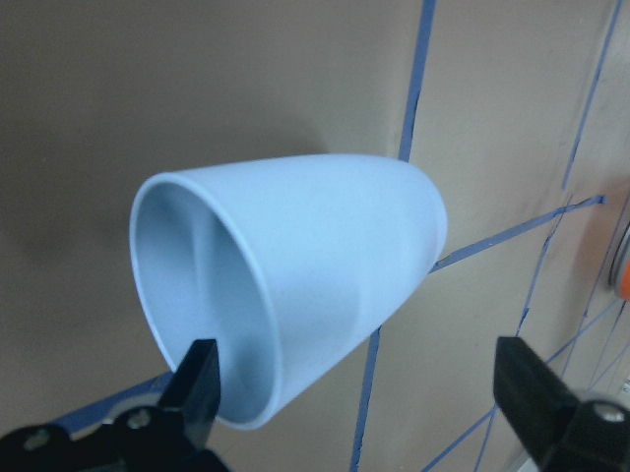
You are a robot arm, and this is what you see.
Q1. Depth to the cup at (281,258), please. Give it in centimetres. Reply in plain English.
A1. Along the camera's viewing axis, the cup at (281,258) is 12.2 centimetres out.

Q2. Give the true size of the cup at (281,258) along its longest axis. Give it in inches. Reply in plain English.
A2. The longest side of the cup at (281,258) is approximately 4.2 inches.

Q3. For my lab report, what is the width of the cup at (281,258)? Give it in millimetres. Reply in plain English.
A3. In reality, the cup at (281,258) is 75 millimetres wide.

